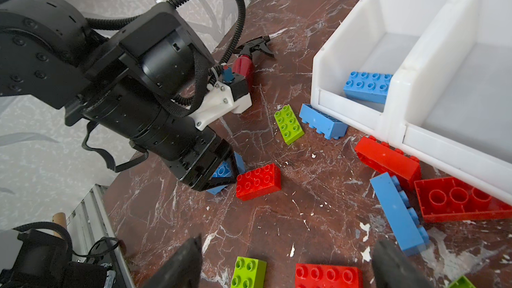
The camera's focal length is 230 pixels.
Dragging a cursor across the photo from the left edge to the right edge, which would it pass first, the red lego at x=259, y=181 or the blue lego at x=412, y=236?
the red lego
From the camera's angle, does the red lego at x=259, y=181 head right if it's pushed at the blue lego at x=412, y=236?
yes
